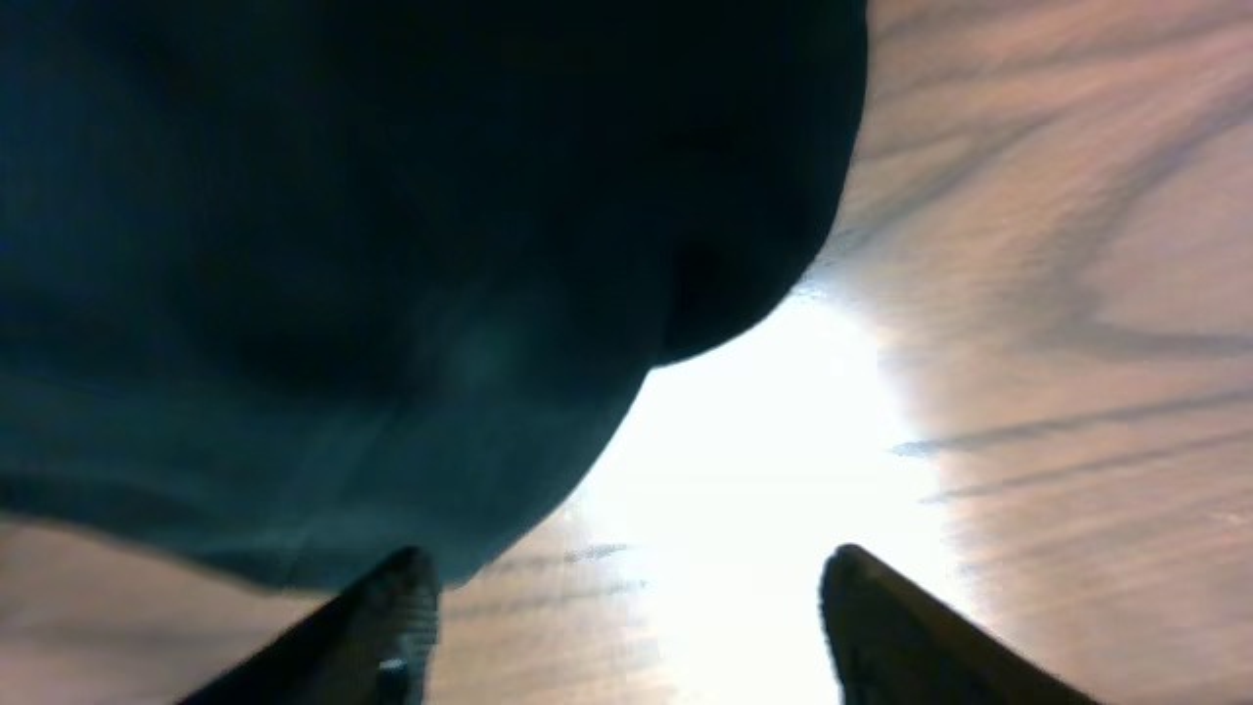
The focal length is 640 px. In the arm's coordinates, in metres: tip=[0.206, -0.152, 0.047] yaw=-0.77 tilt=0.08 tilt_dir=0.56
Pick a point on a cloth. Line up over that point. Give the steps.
Cloth: pixel (384, 218)
Spot straight below the gripper: (621, 398)
Gap right in the picture ≈ -0.052 m
Gap up in the picture ≈ 0.042 m
Picture right, in the arm's axes = (cos(yaw), sin(yaw)) = (cos(-0.77), sin(-0.77)) = (0.718, -0.696)
Picture up, in the arm's axes = (-sin(yaw), cos(yaw)) = (0.696, 0.718)
Move = gap right · picture right + gap up · picture up = -0.052 · (0.718, -0.696) + 0.042 · (0.696, 0.718) = (-0.008, 0.066) m
New position = tip + move = (0.206, -0.152) + (-0.008, 0.066) = (0.198, -0.086) m
Distance to move = √((-0.008)² + 0.066²) = 0.066 m
Lined up before moving (within 0.02 m)? 0.066 ≥ 0.02, so no
